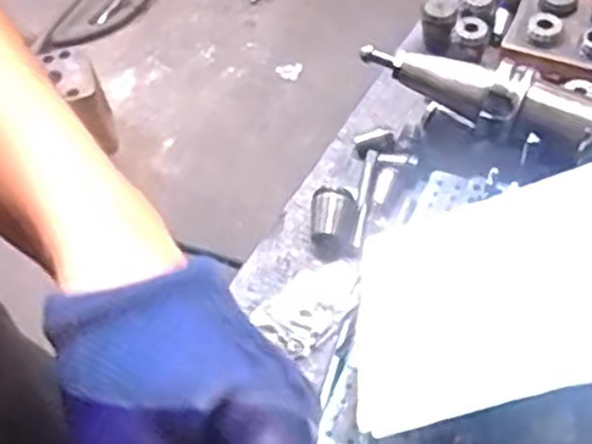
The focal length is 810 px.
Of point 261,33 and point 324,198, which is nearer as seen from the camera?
point 324,198

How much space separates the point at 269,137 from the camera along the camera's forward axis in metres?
1.748

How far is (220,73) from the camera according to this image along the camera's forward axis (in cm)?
185.1

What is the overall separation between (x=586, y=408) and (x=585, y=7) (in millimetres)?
350

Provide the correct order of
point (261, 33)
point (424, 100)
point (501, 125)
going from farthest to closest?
point (261, 33)
point (424, 100)
point (501, 125)

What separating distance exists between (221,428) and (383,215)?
35.6 centimetres

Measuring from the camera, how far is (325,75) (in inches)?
72.29

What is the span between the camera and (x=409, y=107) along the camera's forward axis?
65.5 cm

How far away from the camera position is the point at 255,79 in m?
1.845

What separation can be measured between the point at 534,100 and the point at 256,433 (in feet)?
1.270

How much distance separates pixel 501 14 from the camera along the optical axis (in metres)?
0.702

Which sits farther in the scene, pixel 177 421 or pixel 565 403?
pixel 565 403

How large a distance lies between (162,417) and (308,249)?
345 mm

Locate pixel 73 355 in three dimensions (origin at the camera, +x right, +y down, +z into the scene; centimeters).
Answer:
(-7.0, 4.2, 26.7)

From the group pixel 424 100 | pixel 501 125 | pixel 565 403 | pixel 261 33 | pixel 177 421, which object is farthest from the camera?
pixel 261 33

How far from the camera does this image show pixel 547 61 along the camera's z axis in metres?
0.623

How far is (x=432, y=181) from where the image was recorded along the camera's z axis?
1.988 ft

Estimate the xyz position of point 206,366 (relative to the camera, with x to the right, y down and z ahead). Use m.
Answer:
(-0.028, 0.046, 0.265)

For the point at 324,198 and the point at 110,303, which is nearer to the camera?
the point at 110,303

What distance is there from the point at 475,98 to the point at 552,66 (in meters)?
0.095

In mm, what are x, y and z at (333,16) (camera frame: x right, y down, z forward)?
(92, -502, 1957)

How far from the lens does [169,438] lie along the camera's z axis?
0.260 m

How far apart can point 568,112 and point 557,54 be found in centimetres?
8.3
